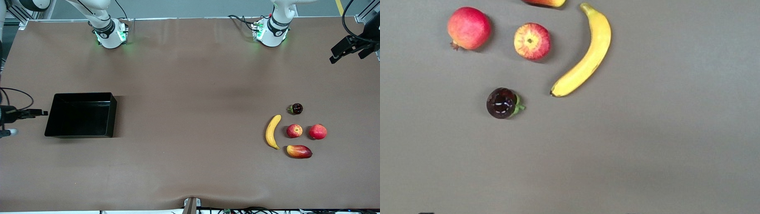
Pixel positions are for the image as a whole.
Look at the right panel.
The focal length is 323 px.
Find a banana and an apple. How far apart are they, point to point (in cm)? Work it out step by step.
Banana: pixel (588, 57), depth: about 62.5 cm
Apple: pixel (531, 41), depth: about 59.4 cm
Difference in the image plane: about 11.0 cm
Depth difference = 62.5 - 59.4 = 3.1 cm
Straight-line distance = sqrt(difference in the image plane^2 + depth difference^2) = sqrt(11.0^2 + 3.1^2) = 11.4 cm
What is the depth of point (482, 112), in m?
0.678
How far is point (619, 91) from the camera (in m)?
0.664
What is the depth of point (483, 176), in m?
0.696
